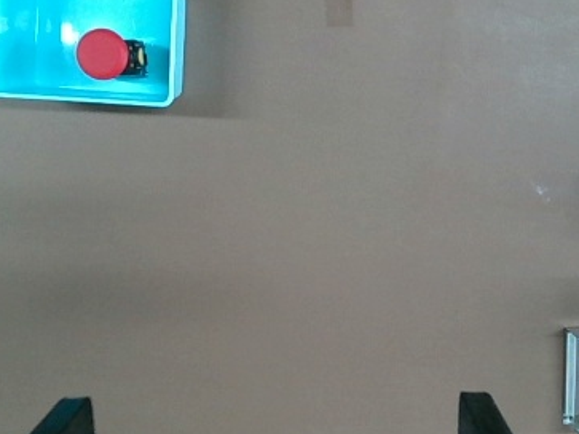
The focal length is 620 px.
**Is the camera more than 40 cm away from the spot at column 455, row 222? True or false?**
True.

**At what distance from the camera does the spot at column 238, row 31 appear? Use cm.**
53 cm.

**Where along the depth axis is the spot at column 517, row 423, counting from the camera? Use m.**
0.60 m.

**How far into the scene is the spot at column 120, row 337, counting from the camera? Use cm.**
58 cm.

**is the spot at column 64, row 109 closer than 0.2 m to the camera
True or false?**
False.

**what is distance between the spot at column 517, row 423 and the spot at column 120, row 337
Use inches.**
15 in.

